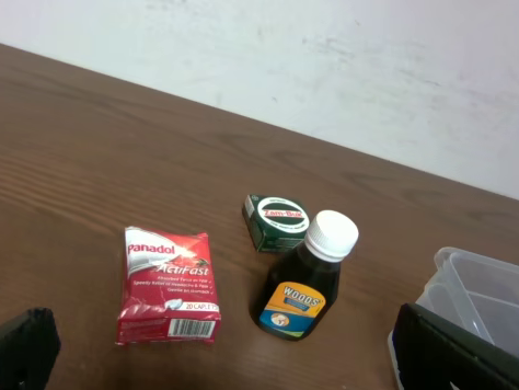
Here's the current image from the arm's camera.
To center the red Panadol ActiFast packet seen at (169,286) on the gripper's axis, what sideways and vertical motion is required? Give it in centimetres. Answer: 3.3 cm to the left, 9.4 cm down
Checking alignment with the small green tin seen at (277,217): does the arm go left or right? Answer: right
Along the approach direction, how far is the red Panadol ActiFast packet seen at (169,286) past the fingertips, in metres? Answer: 0.127 m
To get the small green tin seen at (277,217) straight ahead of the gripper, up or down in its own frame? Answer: down
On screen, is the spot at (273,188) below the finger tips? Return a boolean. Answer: false
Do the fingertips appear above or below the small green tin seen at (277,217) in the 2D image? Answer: below
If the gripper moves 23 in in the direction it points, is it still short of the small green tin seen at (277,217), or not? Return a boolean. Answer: false
